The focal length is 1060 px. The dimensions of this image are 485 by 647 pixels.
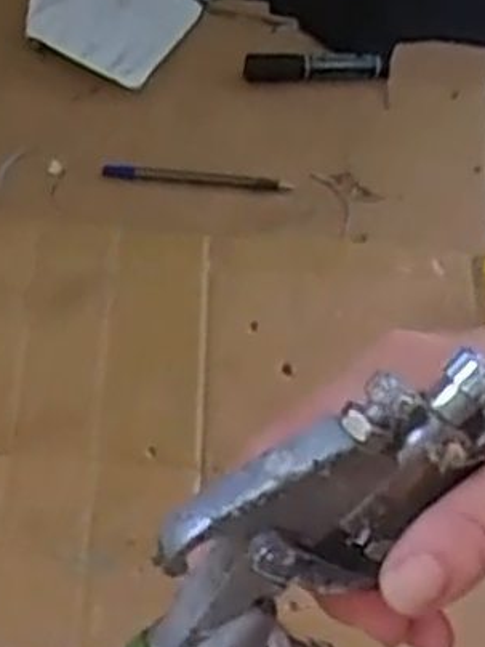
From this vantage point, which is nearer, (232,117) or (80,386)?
(80,386)

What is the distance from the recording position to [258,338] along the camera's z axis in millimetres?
675

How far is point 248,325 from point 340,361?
0.203 ft

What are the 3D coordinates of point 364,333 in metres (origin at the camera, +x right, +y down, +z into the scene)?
(0.076, 0.007, 0.678)

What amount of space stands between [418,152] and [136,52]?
227mm

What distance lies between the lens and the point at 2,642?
0.544 metres

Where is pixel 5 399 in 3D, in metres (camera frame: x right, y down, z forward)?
(-0.145, 0.046, 0.637)

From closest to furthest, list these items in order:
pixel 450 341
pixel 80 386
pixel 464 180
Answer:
pixel 450 341 → pixel 80 386 → pixel 464 180

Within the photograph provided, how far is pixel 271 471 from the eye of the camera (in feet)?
0.847

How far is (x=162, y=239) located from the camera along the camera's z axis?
0.734 metres

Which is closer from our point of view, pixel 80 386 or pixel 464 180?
pixel 80 386

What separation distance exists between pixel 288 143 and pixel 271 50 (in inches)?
3.62

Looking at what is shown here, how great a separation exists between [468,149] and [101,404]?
35.9cm

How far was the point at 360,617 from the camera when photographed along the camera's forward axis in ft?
0.995

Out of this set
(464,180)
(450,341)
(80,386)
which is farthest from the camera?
(464,180)

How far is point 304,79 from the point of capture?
0.849 meters

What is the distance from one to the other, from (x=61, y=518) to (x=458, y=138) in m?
0.440

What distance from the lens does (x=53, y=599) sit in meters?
0.549

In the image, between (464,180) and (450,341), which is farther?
(464,180)

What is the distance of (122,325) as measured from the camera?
680mm

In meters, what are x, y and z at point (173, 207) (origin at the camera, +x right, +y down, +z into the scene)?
(-0.049, -0.082, 0.753)

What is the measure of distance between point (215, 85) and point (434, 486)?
60.6cm

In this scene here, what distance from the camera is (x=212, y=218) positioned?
0.749m
